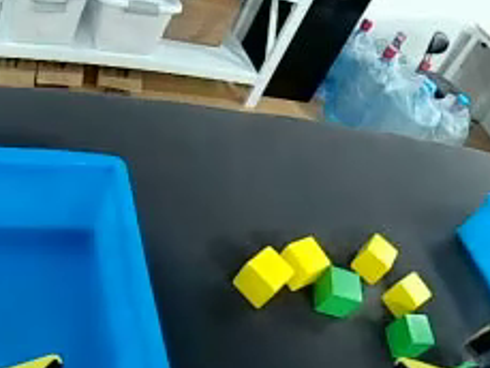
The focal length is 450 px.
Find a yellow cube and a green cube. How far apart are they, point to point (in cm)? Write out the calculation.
Yellow cube: pixel (270, 270), depth ≈ 33.5 cm
Green cube: pixel (337, 287), depth ≈ 35.4 cm
Offset across the image ≈ 5.9 cm
Depth offset = 35.4 − 33.5 = 1.9 cm
Straight-line distance = √(offset across the image² + depth offset²) = √(5.9² + 1.9²) = 6.2 cm
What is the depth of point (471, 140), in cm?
253.4
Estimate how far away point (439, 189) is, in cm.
60.7
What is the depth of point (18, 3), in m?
1.232
